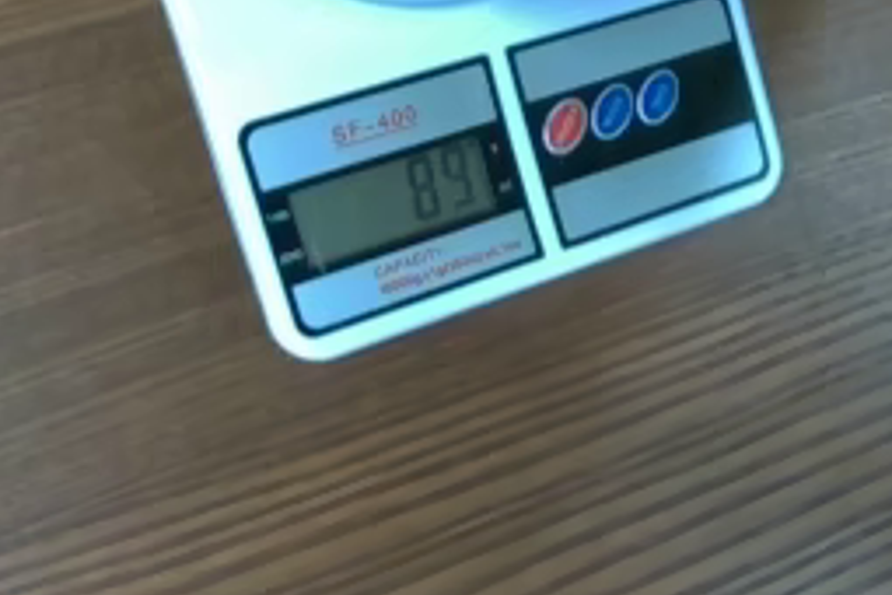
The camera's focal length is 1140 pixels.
Q: To pick up the display, how wide is it across? (in mm) No need to be exact.
A: 21 millimetres
Q: Measure the display for me, longest side. (in mm) No need to be exact.
A: 52 millimetres
Q: Estimate the distance between the camera and the scale. (in mm) No need to be exact.
A: 297 millimetres
